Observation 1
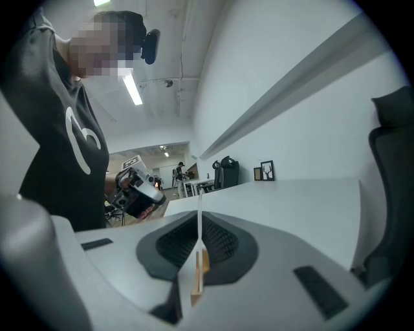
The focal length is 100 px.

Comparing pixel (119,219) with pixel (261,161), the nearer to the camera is pixel (261,161).
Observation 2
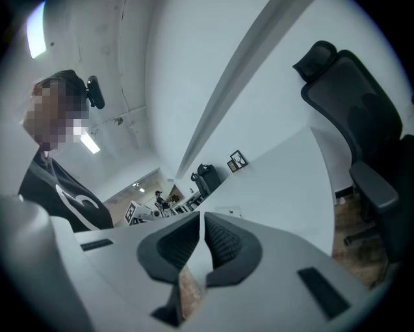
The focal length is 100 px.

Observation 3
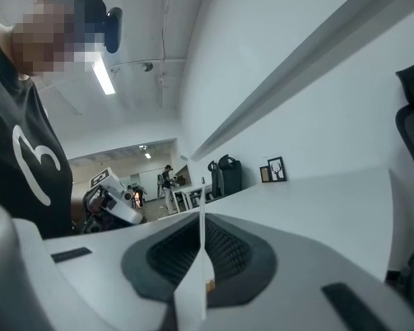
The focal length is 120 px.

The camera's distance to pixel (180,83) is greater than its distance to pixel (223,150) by 0.61 m.
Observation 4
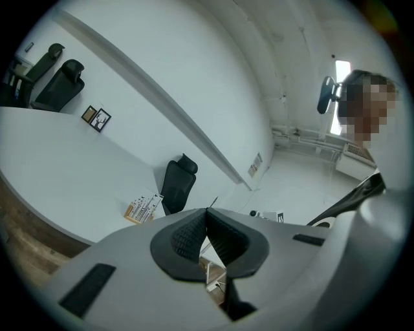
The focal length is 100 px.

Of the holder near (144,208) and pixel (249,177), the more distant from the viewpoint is pixel (249,177).
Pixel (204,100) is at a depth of 1.01 m.
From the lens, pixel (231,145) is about 1.45 m away.
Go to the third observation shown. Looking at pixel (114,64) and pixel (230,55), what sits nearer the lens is pixel (230,55).
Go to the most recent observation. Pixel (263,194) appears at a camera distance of 2.18 m.
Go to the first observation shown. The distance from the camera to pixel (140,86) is 1.61 m.
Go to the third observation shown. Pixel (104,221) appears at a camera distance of 0.20 m.
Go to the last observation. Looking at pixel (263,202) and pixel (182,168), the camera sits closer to pixel (182,168).
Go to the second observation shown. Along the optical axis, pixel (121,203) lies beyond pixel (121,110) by 2.79 m.
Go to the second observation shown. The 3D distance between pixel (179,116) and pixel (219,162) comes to 0.85 m.
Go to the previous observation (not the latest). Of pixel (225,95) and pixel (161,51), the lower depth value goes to pixel (225,95).
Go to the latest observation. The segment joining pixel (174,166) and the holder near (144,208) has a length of 0.75 m.
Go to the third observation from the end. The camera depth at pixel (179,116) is 1.21 m.
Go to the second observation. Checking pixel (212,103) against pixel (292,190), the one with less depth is pixel (292,190).
